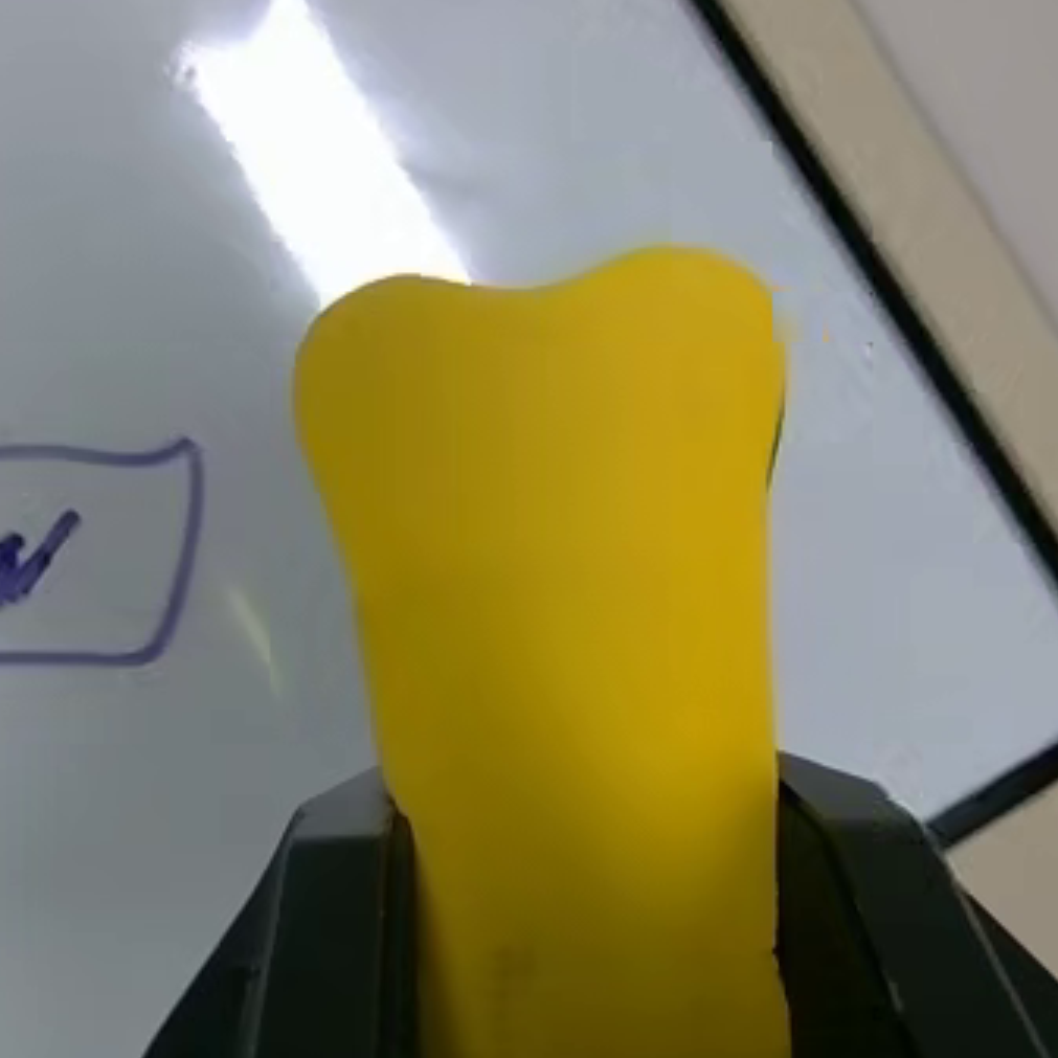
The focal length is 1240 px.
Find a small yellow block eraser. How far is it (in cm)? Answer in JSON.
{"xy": [538, 459], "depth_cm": 8.2}
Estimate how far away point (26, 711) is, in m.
0.167
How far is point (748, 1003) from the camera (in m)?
0.081
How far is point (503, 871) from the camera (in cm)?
8.1
